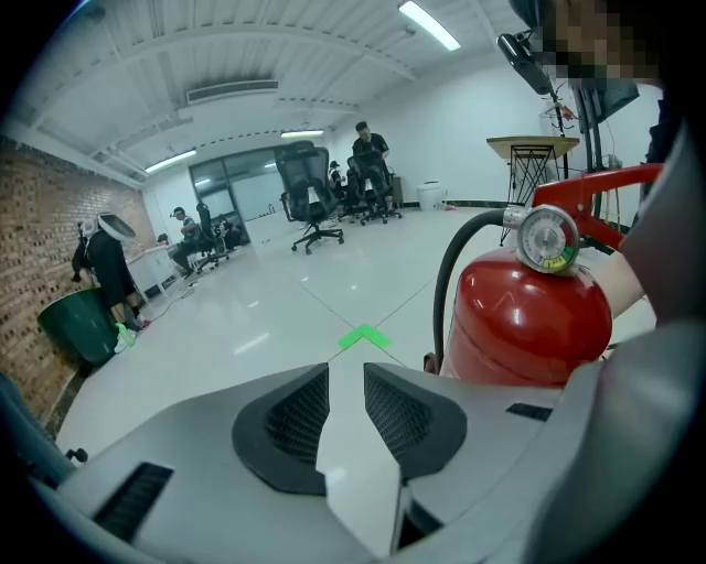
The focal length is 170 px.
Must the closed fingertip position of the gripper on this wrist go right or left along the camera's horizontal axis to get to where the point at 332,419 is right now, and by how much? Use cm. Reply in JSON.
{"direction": "left", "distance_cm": 4.6}

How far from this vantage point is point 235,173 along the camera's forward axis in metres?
3.638

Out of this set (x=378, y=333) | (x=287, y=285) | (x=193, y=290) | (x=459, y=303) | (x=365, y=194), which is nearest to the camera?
(x=459, y=303)

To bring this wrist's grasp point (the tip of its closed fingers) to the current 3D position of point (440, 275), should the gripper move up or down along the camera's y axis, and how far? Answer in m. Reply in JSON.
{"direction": "up", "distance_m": 0.053}

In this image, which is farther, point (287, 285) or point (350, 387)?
point (287, 285)

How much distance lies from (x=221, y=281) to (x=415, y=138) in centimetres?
422.0

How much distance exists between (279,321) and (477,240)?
153.4 centimetres

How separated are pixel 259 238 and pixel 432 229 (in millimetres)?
3440

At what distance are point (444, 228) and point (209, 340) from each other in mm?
2168

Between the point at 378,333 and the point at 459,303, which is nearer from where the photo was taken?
the point at 459,303

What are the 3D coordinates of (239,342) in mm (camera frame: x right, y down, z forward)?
(-501, 313, 663)

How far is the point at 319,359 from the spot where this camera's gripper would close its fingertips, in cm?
48.2

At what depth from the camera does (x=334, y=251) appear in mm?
1584

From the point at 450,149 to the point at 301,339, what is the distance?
3763mm

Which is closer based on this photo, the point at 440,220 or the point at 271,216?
the point at 440,220

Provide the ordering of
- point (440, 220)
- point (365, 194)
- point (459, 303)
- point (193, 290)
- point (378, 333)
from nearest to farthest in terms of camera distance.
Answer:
point (459, 303) → point (378, 333) → point (193, 290) → point (440, 220) → point (365, 194)

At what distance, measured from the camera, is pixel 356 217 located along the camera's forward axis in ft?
11.459

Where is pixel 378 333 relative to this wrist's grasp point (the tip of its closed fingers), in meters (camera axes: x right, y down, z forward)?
(0.105, 0.158, 0.467)

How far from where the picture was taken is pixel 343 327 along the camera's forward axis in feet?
2.101

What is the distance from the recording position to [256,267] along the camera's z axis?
174.9cm

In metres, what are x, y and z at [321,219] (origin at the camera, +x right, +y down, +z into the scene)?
(-0.271, -0.578, 1.665)

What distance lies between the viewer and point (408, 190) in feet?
11.381

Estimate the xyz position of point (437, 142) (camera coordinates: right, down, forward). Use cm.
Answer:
(172.8, -256.3, 245.6)

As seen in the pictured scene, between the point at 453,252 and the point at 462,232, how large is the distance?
0.078 feet

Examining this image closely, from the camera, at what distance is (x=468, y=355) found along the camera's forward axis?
3.89 inches

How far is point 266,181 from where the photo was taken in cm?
418.8

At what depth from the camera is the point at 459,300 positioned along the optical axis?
4.38 inches
